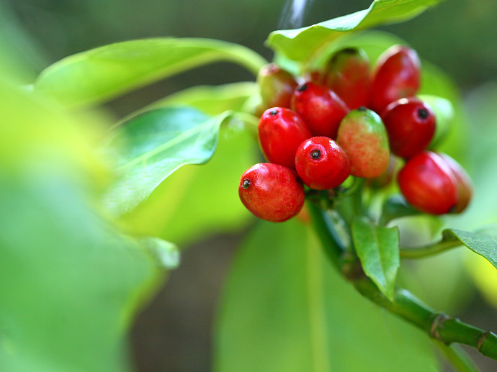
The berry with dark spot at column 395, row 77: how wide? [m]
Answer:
roughly 0.011 meters
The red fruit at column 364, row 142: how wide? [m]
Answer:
roughly 0.009 meters
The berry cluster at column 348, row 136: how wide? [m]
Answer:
roughly 0.037 meters
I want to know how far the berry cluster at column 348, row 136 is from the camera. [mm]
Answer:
roughly 163 millimeters
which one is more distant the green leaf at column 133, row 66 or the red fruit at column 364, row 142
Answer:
the green leaf
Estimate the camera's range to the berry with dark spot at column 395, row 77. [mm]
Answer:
roughly 180 millimeters
